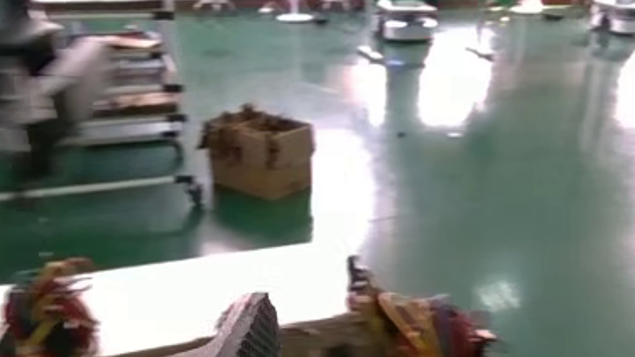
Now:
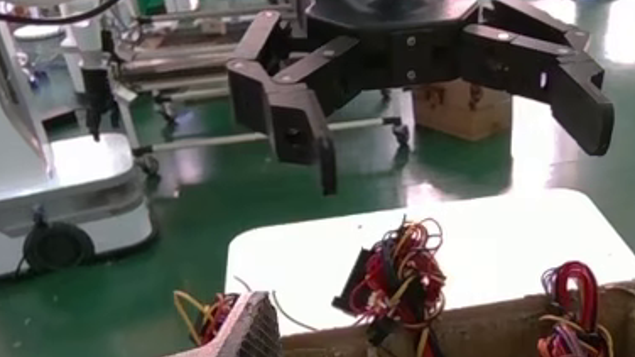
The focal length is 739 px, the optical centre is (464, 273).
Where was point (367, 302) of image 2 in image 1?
[14, 351]
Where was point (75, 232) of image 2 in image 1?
out of view
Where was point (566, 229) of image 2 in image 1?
[324, 280]
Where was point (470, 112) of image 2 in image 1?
[267, 171]
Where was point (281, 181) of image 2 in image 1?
[59, 242]
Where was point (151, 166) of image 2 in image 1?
out of view
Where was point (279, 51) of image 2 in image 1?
moved
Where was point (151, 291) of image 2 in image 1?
out of view
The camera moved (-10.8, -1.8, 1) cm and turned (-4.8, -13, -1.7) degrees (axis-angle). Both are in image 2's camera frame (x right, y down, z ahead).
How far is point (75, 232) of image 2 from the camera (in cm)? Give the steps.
In image 1: out of view, so can't triangulate
Depth by eye ≈ 225.9 cm
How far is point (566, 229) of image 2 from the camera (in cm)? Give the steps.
In image 1: (324, 280)
Lens distortion: small
Corrected for the turn = (324, 280) rotated by (4.8, 13, 1.7) degrees = (494, 217)
Parallax in x = 494 - 566 = -72 px
Pixels from centre = 494 - 464 = 30 px
Depth = (focal length × move right - pixels from centre × move ahead) / parallax = (739 × (-10.8) - 30 × 1) / (-72) = (-7981.2 - 30) / (-72) = -8011.2 / (-72) = 111.3 cm
